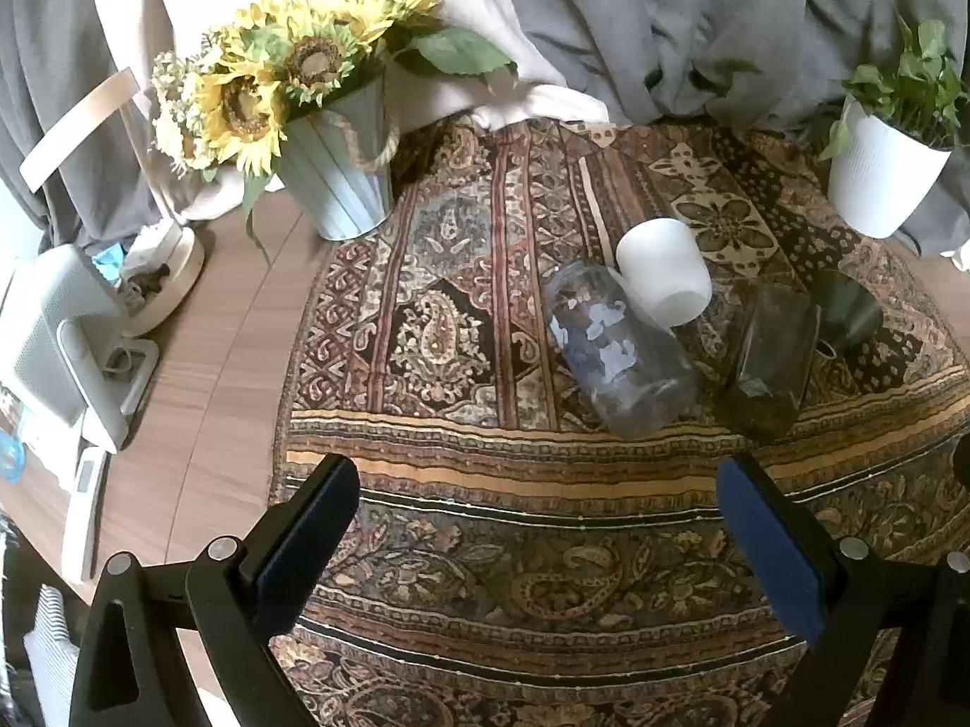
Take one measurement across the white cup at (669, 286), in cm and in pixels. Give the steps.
Physical size ≈ 8.6 cm
Opposite edges: (643, 222), (684, 324)
Size in the image = √((684 − 643)² + (324 − 222)²) = 110 px
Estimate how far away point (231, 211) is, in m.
0.522
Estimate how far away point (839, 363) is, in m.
0.311
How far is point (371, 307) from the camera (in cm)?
37.6
